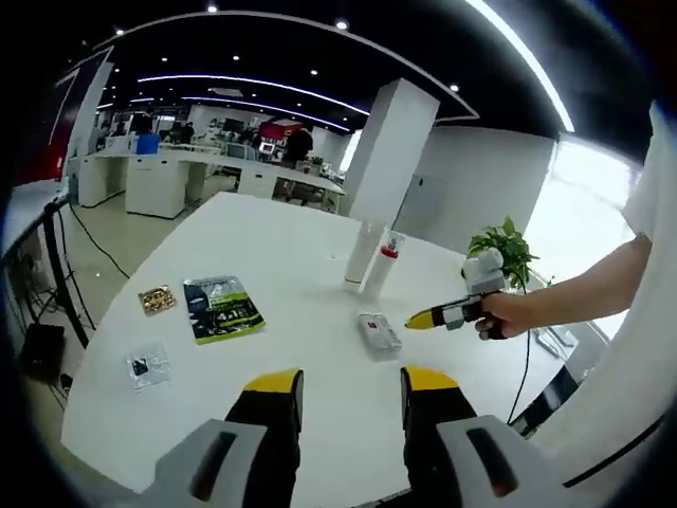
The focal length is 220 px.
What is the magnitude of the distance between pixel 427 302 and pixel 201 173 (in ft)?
11.01

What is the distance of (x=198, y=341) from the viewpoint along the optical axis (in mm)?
251

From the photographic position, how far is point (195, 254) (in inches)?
16.77

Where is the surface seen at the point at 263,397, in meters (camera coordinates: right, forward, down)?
(-0.035, 0.077, 0.053)

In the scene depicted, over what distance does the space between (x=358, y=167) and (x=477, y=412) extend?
9.849 feet

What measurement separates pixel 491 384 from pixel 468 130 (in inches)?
145.48

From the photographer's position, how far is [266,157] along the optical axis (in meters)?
4.22

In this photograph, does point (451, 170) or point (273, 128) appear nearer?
point (451, 170)

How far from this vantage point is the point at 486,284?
0.31 metres

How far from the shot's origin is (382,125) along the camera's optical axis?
236.4cm

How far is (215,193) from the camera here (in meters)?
3.25

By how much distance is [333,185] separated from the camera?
273.1cm

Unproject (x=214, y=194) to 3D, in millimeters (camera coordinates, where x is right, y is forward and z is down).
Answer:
(-2312, 3189, -1285)

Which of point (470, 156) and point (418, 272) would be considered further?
point (470, 156)

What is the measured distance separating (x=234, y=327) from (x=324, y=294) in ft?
0.71

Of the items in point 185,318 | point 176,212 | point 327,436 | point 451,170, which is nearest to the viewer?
point 327,436

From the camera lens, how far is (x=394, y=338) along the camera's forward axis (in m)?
0.38

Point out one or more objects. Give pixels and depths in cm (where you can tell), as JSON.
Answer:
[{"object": "red collar", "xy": [388, 253], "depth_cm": 47.8}, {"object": "green sachet", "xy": [223, 308], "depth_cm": 32.5}, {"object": "clear packet", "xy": [147, 365]}, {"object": "potted plant", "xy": [508, 249], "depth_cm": 85.5}, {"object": "white table", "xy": [286, 254], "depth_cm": 58.4}, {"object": "tall white tube", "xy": [361, 254], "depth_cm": 47.8}]
